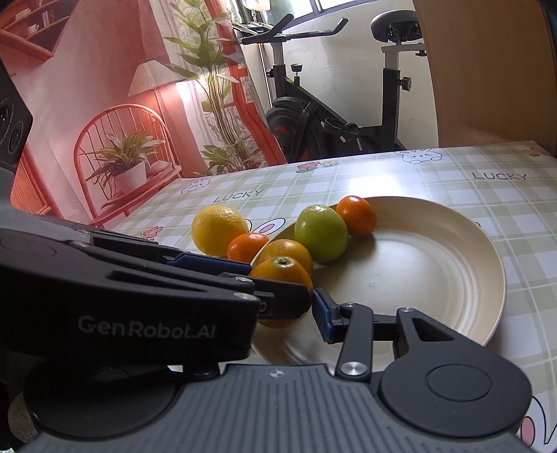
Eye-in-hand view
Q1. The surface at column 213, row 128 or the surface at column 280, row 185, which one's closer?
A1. The surface at column 280, row 185.

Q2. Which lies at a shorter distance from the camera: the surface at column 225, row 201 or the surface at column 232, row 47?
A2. The surface at column 225, row 201.

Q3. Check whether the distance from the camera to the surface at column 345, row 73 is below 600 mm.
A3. No.

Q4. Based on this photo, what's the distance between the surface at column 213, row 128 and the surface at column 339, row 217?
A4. Roughly 1067 mm.

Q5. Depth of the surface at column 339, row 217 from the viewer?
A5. Roughly 210 mm.

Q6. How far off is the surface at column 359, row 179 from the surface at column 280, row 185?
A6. Roughly 128 mm.

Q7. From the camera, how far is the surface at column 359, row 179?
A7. Roughly 357 mm.

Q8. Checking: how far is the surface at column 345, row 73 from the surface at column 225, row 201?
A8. Roughly 1160 mm.

